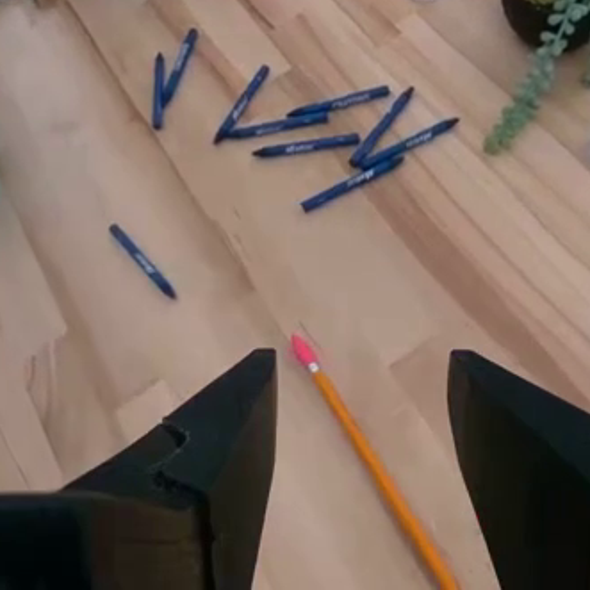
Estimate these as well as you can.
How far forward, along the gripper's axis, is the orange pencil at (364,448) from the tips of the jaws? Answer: 21.2 cm forward.
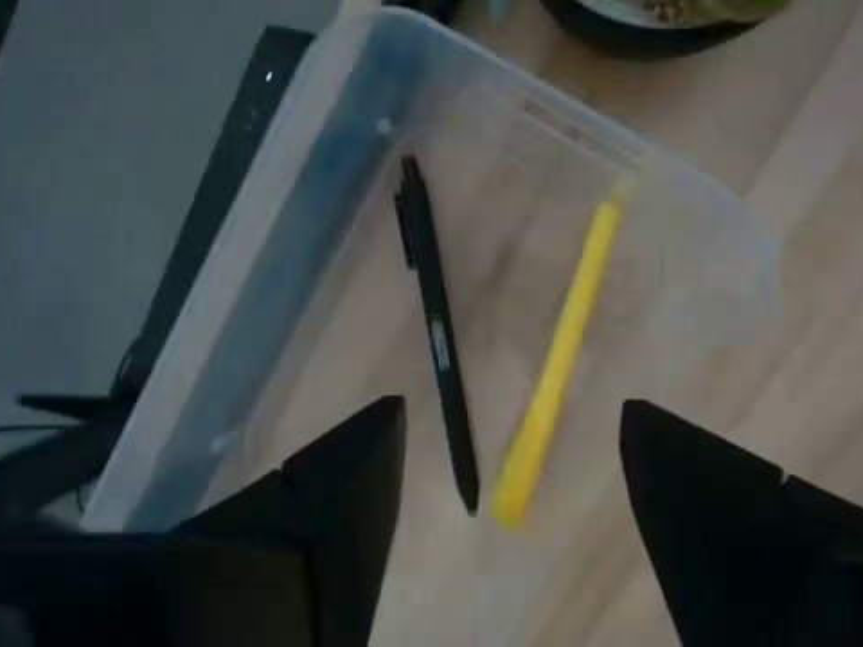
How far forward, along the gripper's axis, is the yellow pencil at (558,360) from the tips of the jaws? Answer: 10.9 cm forward.
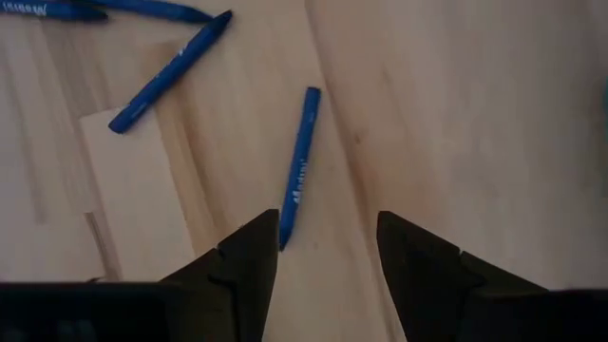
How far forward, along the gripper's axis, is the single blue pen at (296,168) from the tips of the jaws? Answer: 5.7 cm forward.
